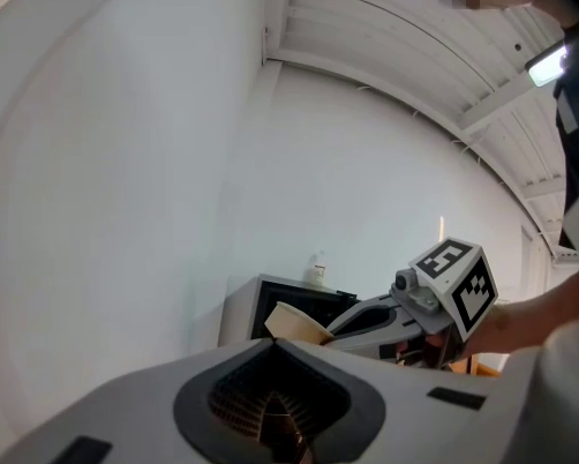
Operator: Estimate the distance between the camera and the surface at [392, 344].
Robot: Estimated at 13.9 centimeters.
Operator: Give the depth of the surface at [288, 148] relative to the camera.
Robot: I'd say 111.4 centimeters.
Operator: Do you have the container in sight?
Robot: yes
